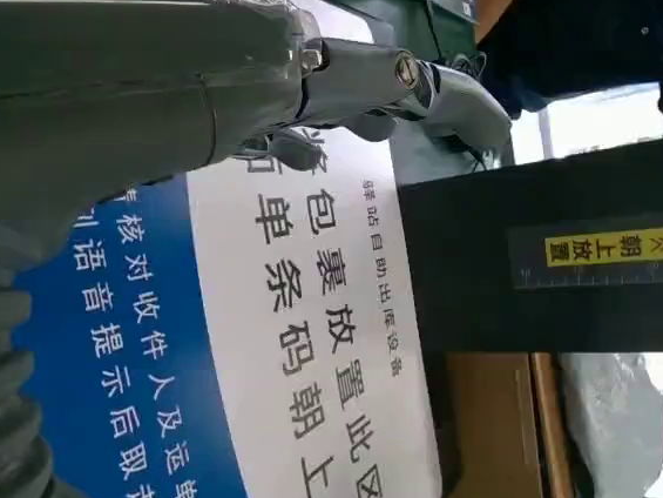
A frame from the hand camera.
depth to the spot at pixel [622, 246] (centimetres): 34
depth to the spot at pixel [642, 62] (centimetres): 103
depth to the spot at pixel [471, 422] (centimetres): 50
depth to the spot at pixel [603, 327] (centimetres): 36
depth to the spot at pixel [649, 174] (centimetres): 32
